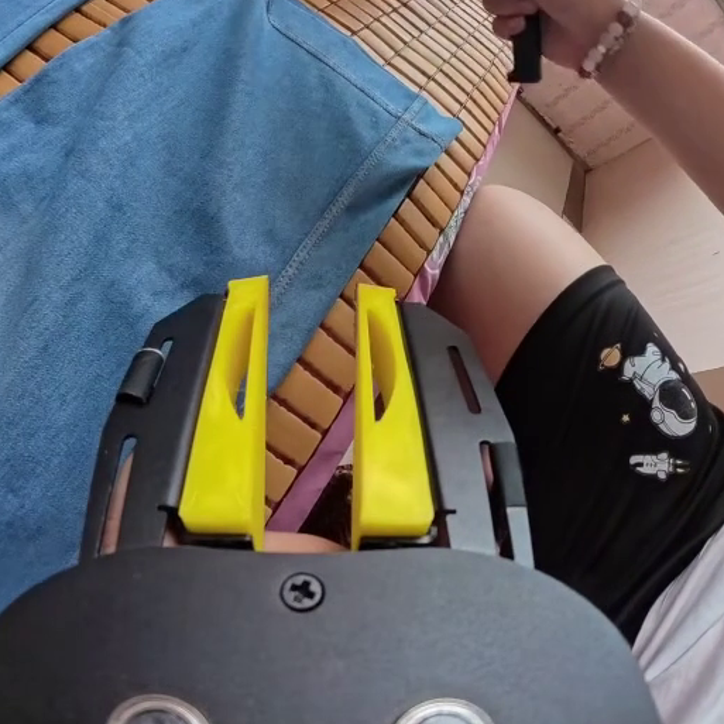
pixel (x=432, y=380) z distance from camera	9 cm
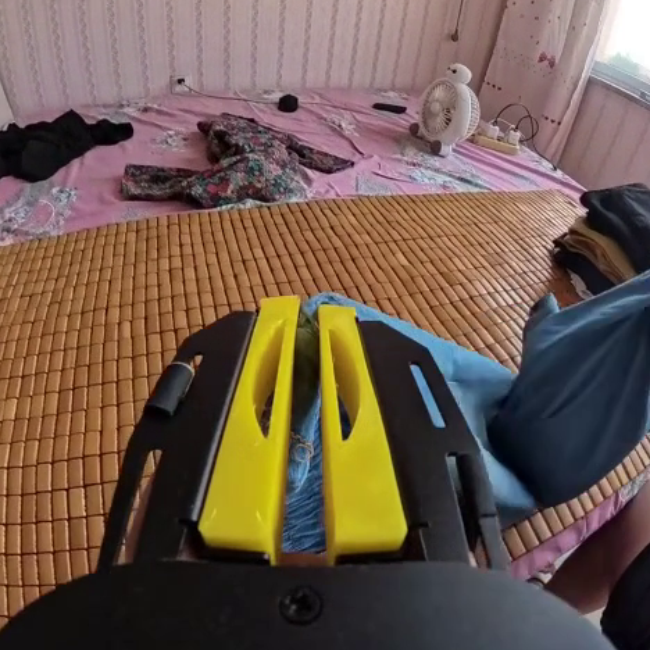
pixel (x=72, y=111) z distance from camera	125 cm
